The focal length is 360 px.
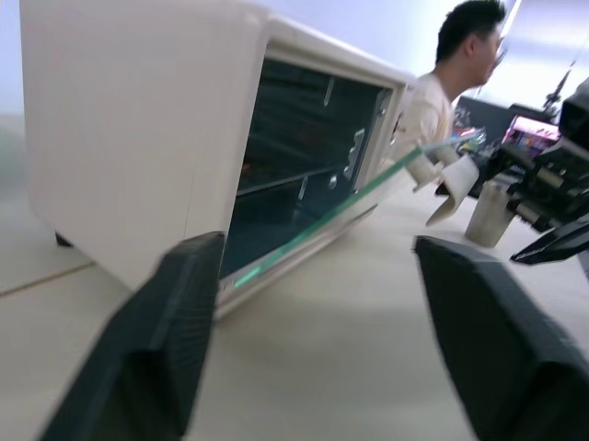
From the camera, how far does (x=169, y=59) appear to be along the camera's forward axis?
0.179 metres

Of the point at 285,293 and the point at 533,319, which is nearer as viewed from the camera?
the point at 533,319

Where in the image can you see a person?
[442,87]

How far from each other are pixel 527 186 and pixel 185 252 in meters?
0.333

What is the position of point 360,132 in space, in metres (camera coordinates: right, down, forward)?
(0.078, -0.104, 0.425)

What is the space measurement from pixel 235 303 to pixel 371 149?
10.21 inches

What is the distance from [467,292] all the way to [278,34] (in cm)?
13.8

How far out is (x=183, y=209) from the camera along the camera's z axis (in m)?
0.202

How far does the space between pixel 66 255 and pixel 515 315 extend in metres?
0.327

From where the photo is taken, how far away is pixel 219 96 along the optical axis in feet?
0.557

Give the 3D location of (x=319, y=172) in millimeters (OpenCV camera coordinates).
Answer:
(33, -63, 461)

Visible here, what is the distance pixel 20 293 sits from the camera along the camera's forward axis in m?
0.257

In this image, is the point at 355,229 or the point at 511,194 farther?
the point at 355,229

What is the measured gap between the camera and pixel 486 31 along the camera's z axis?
3.356ft

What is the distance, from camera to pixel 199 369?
78mm

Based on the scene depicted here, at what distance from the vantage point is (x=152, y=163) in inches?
8.02

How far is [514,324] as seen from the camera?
6.3 cm

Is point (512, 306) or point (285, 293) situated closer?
point (512, 306)
